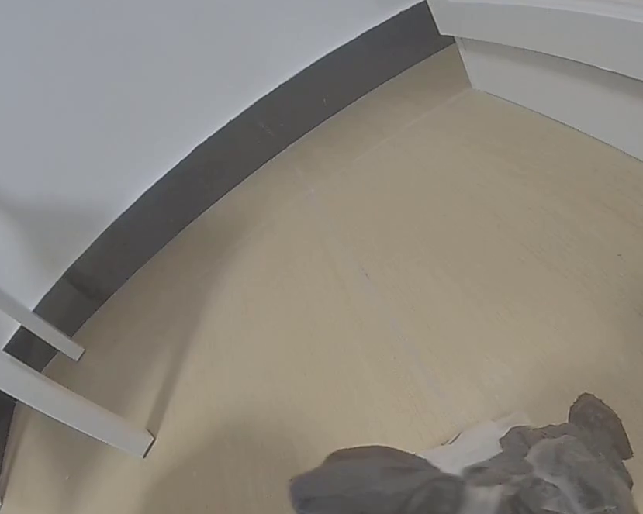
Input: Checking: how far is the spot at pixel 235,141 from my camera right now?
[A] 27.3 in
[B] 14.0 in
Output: A
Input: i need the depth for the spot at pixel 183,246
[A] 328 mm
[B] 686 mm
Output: B
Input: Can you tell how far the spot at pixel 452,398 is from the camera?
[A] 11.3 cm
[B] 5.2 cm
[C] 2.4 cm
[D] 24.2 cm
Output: D
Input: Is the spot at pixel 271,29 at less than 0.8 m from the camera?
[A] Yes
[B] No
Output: A
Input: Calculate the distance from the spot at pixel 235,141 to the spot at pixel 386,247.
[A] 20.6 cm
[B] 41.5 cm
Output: B
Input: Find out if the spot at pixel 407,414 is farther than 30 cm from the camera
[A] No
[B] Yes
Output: A
